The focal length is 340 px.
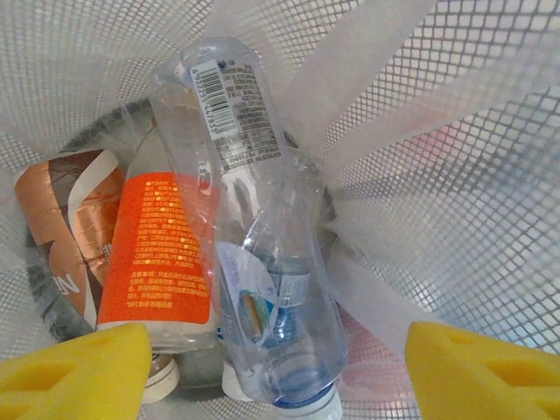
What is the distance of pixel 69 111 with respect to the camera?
0.610 ft

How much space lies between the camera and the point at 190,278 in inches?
6.31

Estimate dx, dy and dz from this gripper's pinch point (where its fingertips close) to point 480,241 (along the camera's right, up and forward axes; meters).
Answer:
(0.068, 0.025, 0.020)

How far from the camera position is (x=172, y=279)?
157mm

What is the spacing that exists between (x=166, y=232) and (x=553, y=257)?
148 mm

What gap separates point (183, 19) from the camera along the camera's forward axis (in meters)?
0.140

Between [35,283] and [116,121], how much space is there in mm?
119

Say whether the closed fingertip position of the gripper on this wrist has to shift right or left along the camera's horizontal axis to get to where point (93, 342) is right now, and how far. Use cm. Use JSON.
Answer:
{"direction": "left", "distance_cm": 4.2}

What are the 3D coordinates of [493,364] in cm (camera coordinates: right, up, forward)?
(4.4, -3.1, 6.9)

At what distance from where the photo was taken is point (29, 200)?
0.192 metres

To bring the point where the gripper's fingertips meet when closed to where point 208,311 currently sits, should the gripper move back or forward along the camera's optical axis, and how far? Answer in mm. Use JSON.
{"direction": "forward", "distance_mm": 68}

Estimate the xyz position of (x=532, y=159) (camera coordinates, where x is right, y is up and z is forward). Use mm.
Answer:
(68, 14, 90)

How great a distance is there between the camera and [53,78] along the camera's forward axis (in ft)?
0.514

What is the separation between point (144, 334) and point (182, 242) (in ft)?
0.258

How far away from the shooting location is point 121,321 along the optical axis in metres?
0.150

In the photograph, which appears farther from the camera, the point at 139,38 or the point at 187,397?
the point at 187,397

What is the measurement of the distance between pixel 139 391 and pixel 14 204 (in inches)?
6.62

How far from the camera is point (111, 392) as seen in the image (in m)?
0.073

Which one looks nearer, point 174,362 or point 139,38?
point 139,38

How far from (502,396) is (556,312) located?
0.170 ft

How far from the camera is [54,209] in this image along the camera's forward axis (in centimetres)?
19.3

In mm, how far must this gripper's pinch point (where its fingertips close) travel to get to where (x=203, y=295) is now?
76

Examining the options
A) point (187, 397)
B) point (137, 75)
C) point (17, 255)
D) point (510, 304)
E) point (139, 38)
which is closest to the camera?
point (510, 304)

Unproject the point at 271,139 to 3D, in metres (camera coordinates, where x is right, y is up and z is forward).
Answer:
(-0.001, 0.032, 0.152)

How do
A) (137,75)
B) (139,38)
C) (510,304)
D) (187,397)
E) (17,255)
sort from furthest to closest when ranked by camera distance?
(187,397) > (17,255) > (137,75) > (139,38) > (510,304)

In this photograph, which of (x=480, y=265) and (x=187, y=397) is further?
(x=187, y=397)
